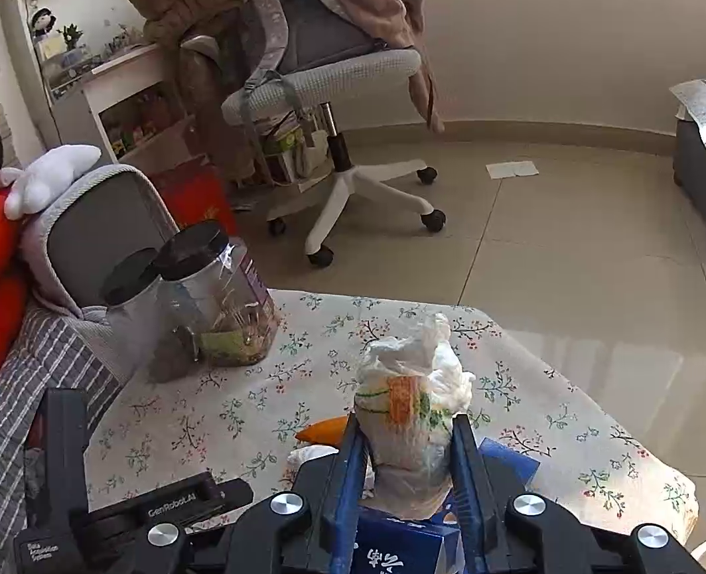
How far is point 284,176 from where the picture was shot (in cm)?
169.5

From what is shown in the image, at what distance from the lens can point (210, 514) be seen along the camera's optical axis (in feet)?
0.617

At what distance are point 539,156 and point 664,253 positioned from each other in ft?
2.244

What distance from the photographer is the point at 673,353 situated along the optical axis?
0.593 m

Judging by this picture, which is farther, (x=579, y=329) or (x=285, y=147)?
(x=285, y=147)

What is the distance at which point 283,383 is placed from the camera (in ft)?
1.464

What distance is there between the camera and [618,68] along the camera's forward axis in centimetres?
113.8

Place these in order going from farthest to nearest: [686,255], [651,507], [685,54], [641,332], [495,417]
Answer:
1. [685,54]
2. [686,255]
3. [641,332]
4. [495,417]
5. [651,507]

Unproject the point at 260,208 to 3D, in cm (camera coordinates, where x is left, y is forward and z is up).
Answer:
(36.6, 156.2, 31.1)

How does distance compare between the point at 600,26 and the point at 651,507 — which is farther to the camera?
the point at 600,26

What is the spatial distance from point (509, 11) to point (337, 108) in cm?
90.0

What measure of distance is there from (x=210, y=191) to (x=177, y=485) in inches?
50.27

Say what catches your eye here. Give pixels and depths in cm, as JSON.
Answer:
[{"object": "office chair", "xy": [332, 87], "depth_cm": 82.6}, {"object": "crumpled white printed wrapper", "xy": [411, 405], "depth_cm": 10.5}, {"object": "blue box", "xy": [405, 565], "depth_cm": 22.2}]

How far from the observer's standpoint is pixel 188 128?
1511mm

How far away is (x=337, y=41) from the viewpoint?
2.823 feet

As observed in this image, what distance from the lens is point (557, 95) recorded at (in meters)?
1.339

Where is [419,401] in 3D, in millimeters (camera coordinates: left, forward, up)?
(-17, 105, -30)

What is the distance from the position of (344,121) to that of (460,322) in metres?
1.629
